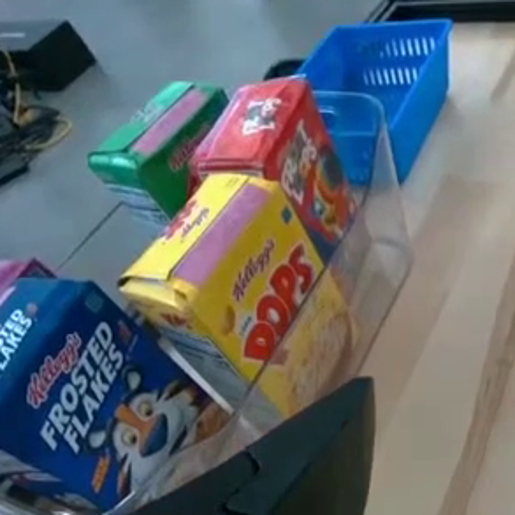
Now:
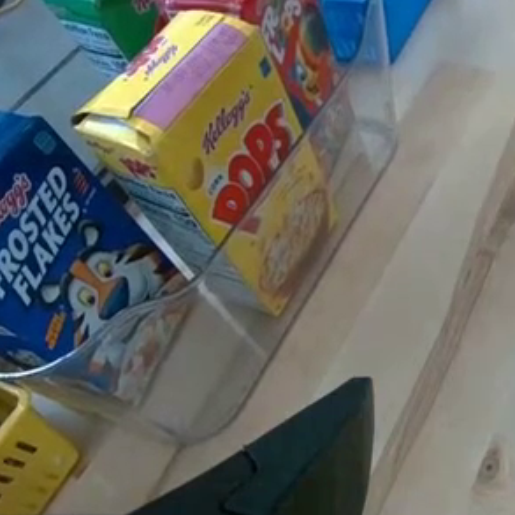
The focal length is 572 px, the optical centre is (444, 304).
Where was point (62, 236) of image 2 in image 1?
[108, 384]
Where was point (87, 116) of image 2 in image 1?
[130, 279]
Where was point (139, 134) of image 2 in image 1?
[177, 293]
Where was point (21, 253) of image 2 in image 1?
[72, 405]
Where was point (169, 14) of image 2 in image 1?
[201, 176]
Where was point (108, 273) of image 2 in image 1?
[148, 412]
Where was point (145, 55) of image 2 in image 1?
[180, 218]
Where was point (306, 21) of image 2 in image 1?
[322, 162]
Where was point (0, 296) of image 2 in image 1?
[53, 447]
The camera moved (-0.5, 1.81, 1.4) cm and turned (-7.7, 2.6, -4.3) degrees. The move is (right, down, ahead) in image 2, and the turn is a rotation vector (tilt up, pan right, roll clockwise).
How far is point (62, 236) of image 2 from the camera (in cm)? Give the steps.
In image 1: (108, 384)
Lens distortion: too large to triangulate
Depth by eye ≈ 22.9 cm
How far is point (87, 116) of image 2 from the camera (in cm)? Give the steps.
In image 1: (130, 279)
Lens distortion: too large to triangulate
Depth by eye ≈ 20.6 cm
